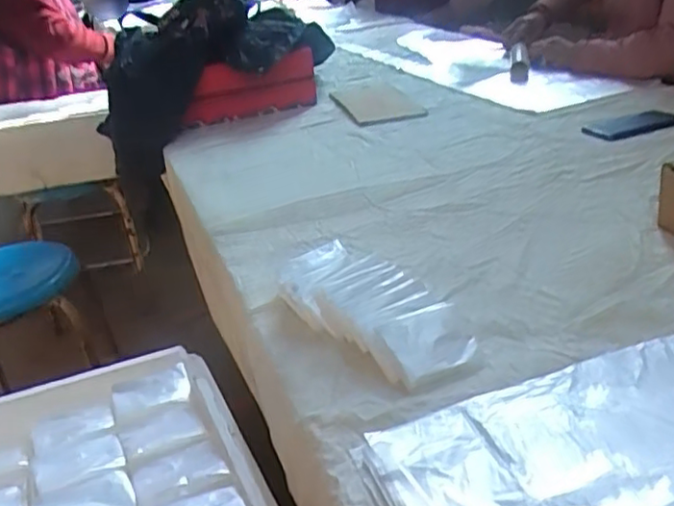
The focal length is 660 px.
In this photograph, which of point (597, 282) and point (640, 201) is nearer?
point (597, 282)

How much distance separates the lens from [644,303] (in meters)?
0.630

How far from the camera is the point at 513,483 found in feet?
1.494

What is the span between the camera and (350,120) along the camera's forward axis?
45.97 inches

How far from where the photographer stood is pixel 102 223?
2.232 metres

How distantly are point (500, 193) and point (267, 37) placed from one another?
646mm

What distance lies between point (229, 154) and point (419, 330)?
23.54 inches

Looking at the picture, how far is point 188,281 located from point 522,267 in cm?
107.8

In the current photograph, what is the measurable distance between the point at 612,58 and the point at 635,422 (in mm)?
943

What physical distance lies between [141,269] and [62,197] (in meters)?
0.256

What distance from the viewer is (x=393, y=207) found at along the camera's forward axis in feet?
2.821

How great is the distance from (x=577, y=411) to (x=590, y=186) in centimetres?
42.2

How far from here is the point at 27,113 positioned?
159.1 centimetres

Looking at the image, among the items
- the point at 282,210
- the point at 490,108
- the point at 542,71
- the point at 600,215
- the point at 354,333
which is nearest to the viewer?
the point at 354,333

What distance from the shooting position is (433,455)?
483 millimetres

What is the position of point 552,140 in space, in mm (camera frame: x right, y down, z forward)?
(322, -168, 995)

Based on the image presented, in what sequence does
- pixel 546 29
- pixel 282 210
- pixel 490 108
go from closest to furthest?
pixel 282 210
pixel 490 108
pixel 546 29

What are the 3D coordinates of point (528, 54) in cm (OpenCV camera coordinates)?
(39.8, -41.4, 138.5)

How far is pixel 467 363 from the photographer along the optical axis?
574mm

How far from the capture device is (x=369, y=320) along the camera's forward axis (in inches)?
23.28

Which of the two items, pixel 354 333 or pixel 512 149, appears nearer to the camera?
pixel 354 333

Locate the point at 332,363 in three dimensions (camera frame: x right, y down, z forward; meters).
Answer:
(-0.004, 0.099, 0.588)
